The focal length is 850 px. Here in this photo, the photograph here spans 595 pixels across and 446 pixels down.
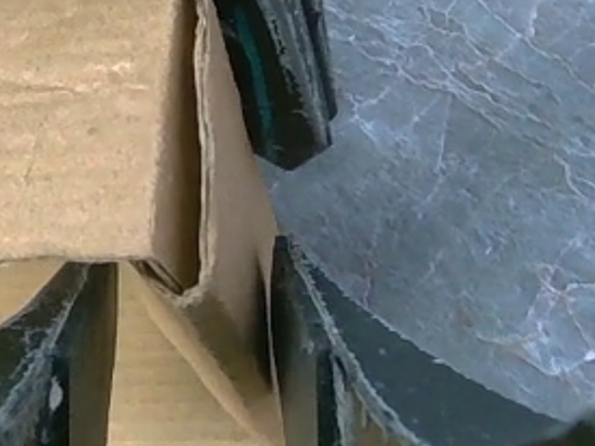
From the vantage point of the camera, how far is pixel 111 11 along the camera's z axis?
117 millimetres

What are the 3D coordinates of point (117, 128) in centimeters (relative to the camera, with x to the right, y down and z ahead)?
(-2.3, -1.2, 10.8)

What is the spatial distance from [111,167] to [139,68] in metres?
0.016

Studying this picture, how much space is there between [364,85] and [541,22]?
4.6 cm

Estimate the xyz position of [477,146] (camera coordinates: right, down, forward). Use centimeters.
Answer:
(4.2, -1.8, 20.4)

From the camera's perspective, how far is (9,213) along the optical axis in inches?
4.05

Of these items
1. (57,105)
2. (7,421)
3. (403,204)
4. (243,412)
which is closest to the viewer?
(7,421)

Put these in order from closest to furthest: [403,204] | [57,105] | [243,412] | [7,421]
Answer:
1. [7,421]
2. [57,105]
3. [243,412]
4. [403,204]

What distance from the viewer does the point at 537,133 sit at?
20.3cm

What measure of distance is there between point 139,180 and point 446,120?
0.118 metres

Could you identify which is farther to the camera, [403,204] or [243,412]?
[403,204]

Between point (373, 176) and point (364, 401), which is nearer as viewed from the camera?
point (364, 401)

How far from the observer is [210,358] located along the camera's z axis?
0.129m

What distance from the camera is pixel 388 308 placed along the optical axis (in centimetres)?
19.3

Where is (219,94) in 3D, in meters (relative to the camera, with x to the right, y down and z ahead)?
(-0.012, -0.019, 0.125)

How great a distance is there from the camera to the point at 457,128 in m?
0.206

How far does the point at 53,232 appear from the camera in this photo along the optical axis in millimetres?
101

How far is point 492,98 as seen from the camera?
20.7 centimetres

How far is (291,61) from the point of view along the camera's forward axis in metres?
0.147

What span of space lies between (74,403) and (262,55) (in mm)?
69

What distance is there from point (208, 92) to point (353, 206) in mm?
89

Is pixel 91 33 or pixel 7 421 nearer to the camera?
pixel 7 421
